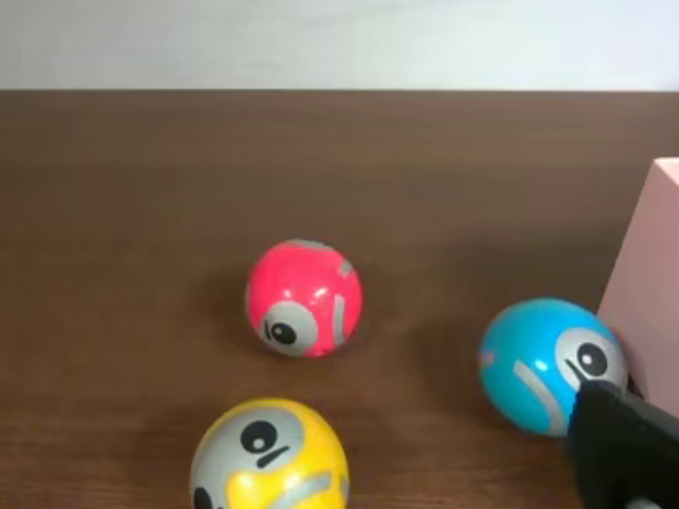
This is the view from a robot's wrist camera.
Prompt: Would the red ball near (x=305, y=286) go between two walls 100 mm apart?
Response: yes

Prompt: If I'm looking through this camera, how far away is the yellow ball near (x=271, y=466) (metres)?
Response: 0.203 m

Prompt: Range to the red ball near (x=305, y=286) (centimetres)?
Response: 29.1 cm

